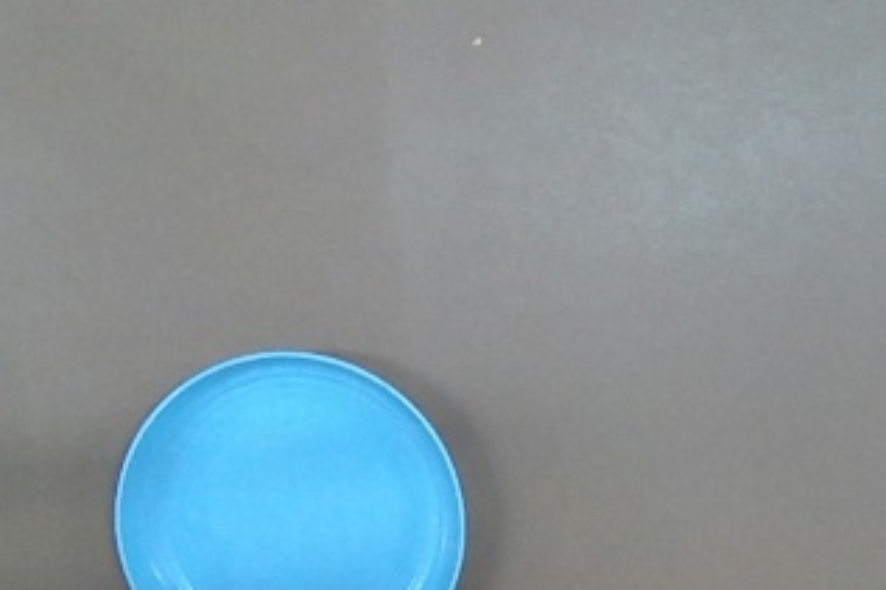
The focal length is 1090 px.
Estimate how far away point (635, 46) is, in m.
0.58
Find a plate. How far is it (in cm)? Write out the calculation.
Pixel: (294, 524)
Edges: (115, 524), (465, 524)
Apparent size = 465 − 115 = 350 px
Real size ≈ 19.7 cm
Distance from the camera = focal length × real size ÷ apparent size = 1090 × 19.7 ÷ 350 = 61.4 cm
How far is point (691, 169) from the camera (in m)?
0.59
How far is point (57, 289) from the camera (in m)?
0.61
